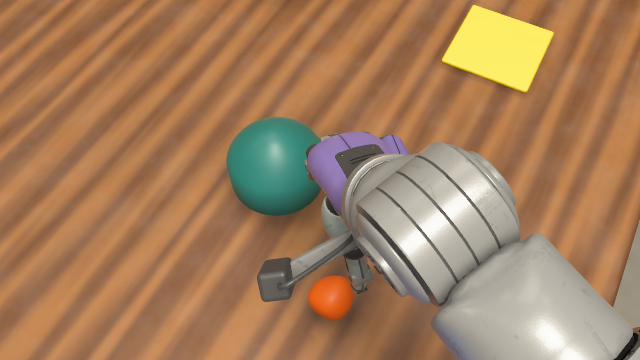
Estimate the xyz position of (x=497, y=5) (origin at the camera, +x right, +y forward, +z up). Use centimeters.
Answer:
(27.8, 95.0, 27.3)

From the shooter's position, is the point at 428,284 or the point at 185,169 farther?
the point at 185,169

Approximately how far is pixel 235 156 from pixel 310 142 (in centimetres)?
9.3

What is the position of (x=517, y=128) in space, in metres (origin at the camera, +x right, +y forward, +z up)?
(0.269, 0.829, 0.070)

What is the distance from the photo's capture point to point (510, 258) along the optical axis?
0.284 metres

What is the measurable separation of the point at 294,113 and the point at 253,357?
340mm

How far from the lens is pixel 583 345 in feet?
0.841

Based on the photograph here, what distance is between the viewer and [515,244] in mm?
290

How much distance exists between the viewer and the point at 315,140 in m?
0.759

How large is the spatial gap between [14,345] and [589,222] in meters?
0.696

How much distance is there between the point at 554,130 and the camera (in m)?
0.826

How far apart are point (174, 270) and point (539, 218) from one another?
1.489 feet

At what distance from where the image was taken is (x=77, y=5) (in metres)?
0.967

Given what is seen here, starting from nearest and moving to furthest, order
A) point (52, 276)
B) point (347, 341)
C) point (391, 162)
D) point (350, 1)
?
1. point (391, 162)
2. point (347, 341)
3. point (52, 276)
4. point (350, 1)

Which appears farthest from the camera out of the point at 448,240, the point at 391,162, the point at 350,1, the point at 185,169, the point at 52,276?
the point at 350,1

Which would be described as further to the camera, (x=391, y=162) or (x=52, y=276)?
(x=52, y=276)

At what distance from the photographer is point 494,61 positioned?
2.890 feet

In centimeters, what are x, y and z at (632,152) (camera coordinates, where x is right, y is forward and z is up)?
(41.4, 80.6, 3.6)

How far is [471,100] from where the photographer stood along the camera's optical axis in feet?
2.805

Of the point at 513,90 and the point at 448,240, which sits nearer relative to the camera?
the point at 448,240

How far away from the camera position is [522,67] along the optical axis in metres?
0.874

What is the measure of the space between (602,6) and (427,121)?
364 millimetres

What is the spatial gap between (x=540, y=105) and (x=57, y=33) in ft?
2.389
